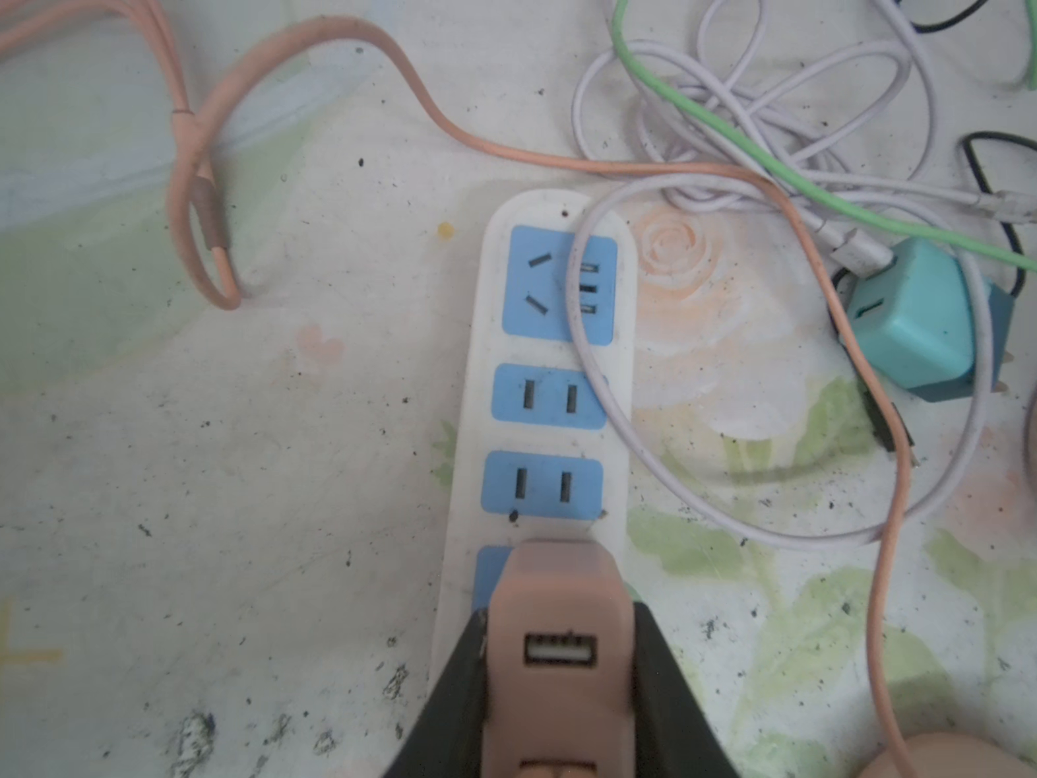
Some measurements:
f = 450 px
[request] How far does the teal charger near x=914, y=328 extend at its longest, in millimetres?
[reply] 56 mm
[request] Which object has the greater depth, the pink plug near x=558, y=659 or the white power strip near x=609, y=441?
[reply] the white power strip
